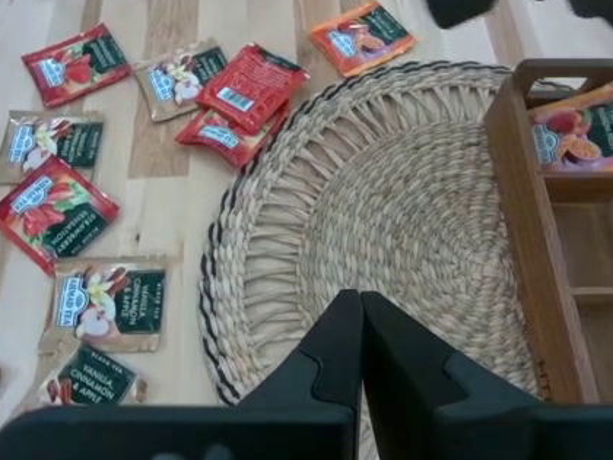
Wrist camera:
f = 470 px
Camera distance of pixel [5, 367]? 301mm.
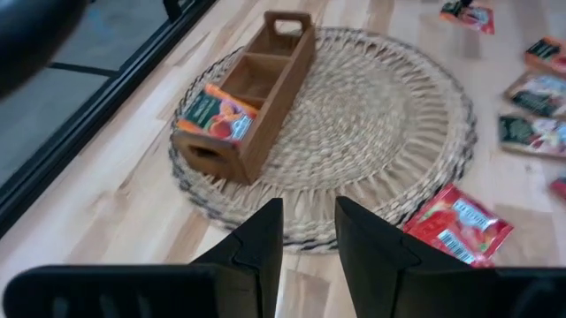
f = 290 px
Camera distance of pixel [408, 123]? 338mm.
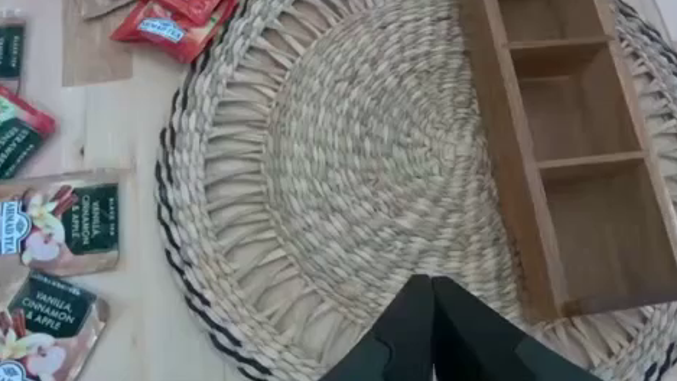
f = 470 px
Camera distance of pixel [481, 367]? 64mm.
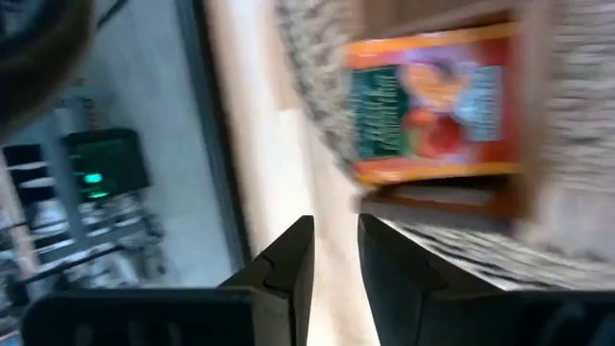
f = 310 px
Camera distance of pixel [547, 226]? 159mm.
